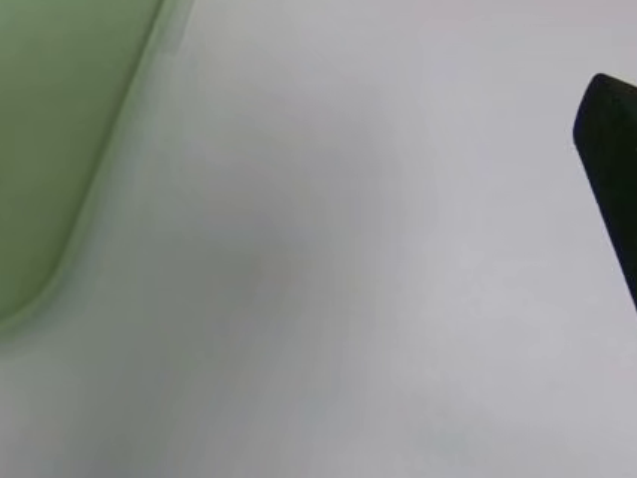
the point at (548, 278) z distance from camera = 30 centimetres
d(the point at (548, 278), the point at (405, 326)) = 4 centimetres
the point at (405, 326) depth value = 29 centimetres
